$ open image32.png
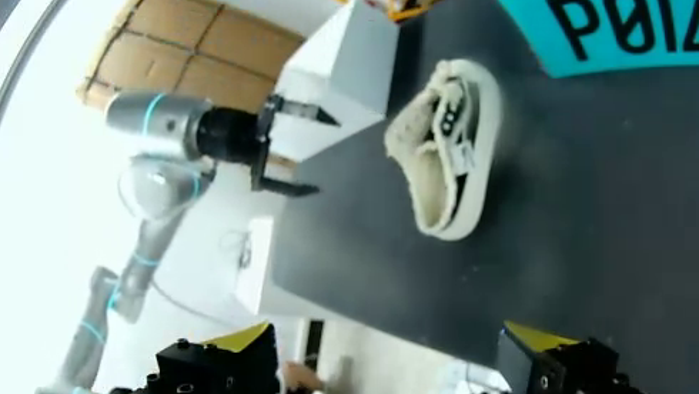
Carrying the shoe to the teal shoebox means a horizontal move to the right in the frame.
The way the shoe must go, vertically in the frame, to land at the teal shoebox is up.
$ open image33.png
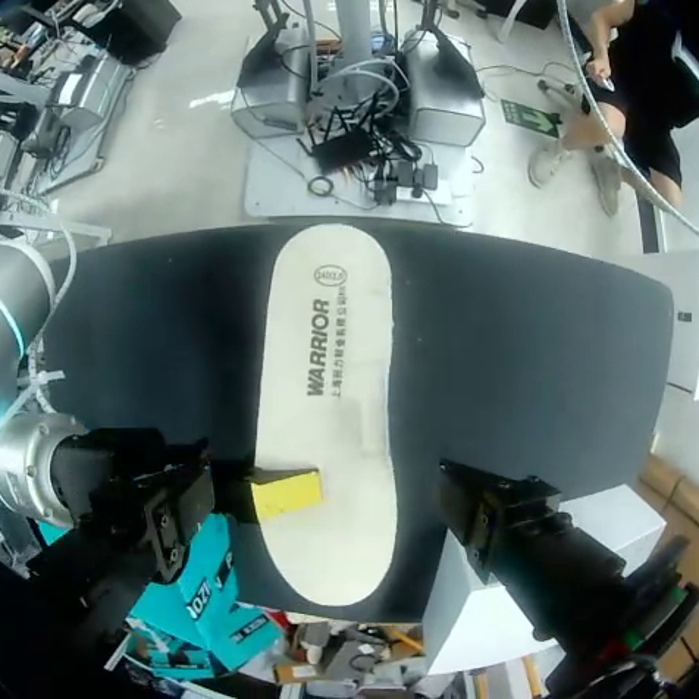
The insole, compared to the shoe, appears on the left side in the image.
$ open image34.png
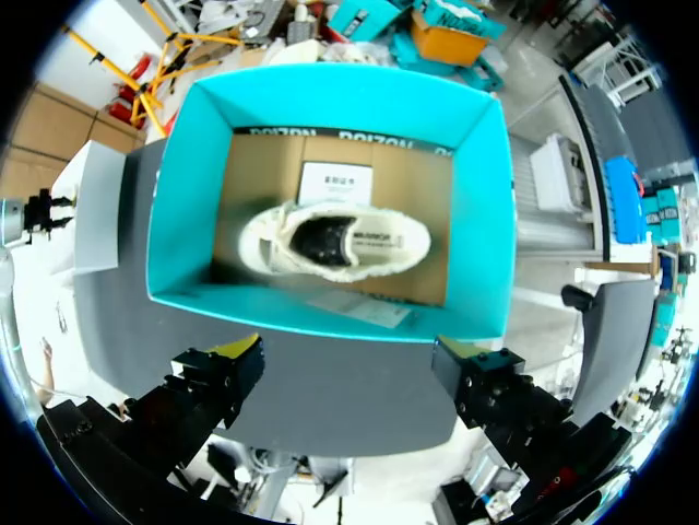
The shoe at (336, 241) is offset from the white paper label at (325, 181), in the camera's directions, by 2.0 centimeters right, 9.9 centimeters down and 8.0 centimeters back.
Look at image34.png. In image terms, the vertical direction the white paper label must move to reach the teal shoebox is up.
